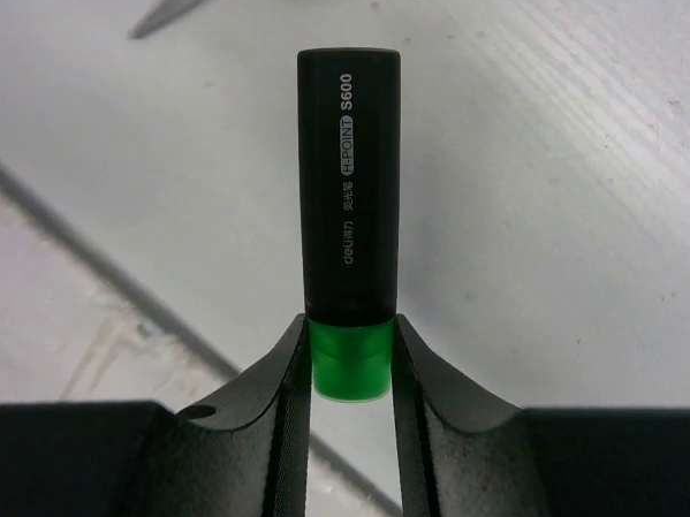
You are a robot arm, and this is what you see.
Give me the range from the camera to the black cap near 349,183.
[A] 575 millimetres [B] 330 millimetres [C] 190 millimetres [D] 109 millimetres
D
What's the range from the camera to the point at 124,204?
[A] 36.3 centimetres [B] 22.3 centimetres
B
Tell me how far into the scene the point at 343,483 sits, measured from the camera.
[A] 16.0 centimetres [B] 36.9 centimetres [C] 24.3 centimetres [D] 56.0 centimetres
C
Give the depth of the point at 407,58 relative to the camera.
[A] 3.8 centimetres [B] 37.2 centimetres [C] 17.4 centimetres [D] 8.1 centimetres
C
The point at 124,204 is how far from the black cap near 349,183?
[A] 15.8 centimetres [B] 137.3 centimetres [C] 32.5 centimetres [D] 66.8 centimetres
A
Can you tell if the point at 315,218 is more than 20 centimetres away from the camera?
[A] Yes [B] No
B
